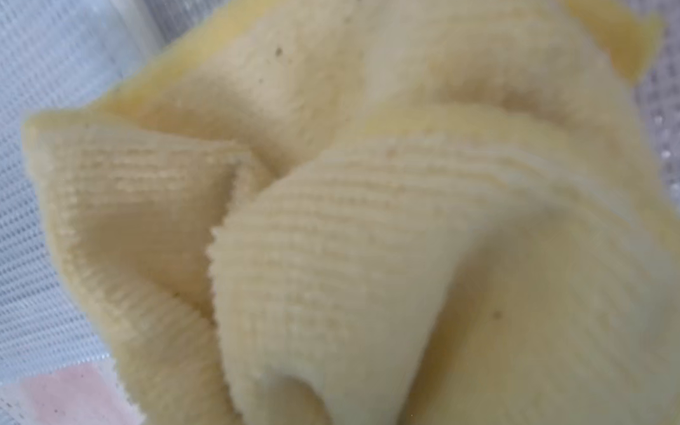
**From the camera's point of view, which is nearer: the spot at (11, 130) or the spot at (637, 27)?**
The spot at (637, 27).

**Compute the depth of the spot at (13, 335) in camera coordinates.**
Roughly 15.7 cm.

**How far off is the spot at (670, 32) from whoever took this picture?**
Roughly 7.3 cm.

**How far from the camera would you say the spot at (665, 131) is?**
Roughly 8.1 cm.

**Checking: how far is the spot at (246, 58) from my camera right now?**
Roughly 7.7 cm.

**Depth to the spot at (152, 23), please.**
Roughly 8.8 cm.

